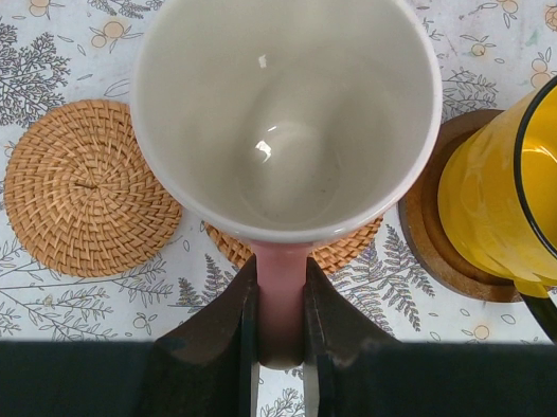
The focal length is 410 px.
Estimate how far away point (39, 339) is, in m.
0.224
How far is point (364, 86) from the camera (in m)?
0.132
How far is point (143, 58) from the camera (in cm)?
10.4
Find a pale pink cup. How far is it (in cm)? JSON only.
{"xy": [287, 88], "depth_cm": 14.6}
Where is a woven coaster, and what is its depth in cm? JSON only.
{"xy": [90, 212], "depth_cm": 22.4}
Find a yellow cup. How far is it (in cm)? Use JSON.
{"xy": [537, 185], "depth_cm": 22.7}
